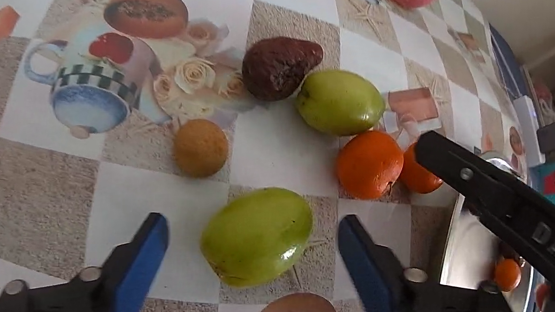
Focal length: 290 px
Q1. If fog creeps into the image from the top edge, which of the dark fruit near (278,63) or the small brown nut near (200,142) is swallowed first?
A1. the dark fruit

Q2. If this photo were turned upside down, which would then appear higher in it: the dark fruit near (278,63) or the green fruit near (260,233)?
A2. the green fruit

